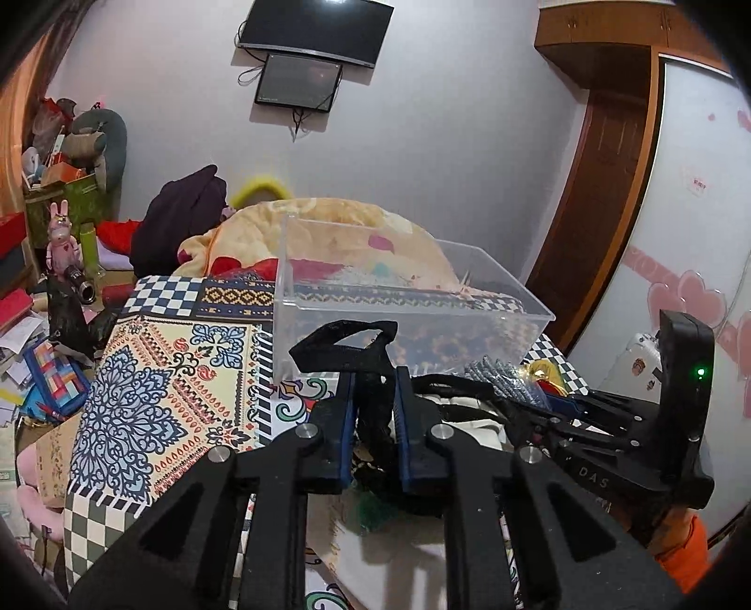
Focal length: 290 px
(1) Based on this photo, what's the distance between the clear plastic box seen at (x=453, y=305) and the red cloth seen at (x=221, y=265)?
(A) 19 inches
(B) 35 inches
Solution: A
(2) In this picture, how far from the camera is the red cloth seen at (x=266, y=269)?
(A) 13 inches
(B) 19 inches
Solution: B
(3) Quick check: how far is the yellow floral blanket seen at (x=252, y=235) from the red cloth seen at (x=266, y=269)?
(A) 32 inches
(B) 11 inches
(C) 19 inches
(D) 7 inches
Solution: B
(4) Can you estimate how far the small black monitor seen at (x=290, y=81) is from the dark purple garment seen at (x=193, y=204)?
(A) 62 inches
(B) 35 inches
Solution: B
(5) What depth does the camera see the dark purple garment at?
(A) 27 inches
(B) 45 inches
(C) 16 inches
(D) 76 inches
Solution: A
